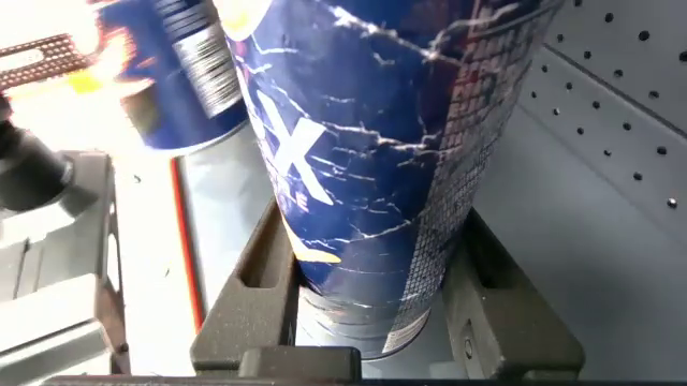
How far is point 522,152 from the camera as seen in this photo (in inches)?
11.80

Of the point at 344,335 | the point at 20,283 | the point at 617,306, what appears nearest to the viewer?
the point at 344,335

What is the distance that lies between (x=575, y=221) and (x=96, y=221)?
0.508 m

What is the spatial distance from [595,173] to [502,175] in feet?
0.203

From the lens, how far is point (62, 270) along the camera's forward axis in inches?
15.37

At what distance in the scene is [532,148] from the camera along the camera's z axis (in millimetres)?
294

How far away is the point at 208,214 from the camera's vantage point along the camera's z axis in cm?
28.0

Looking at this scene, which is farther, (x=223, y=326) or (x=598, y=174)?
(x=598, y=174)

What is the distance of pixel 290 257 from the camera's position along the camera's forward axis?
0.300 feet

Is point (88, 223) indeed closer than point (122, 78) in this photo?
No

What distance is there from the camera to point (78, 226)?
428 mm

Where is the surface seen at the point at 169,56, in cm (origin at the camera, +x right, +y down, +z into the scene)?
(-7.3, -5.7, 14.5)

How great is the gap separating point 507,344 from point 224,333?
5.8 centimetres

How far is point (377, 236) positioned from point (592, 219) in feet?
0.793

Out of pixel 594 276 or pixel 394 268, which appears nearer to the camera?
pixel 394 268

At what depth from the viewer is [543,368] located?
0.223 ft

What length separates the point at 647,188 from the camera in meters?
0.218

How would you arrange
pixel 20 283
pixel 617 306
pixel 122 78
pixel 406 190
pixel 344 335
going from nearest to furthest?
pixel 406 190 < pixel 344 335 < pixel 122 78 < pixel 617 306 < pixel 20 283

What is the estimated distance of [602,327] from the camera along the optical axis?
20.6 cm

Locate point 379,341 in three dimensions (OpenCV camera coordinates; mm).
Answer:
(11, 46, 109)

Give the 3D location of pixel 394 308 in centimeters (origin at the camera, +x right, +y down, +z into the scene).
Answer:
(1.4, 3.1, 9.3)

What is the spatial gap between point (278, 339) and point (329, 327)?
0.039m

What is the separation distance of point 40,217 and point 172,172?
24.7 centimetres
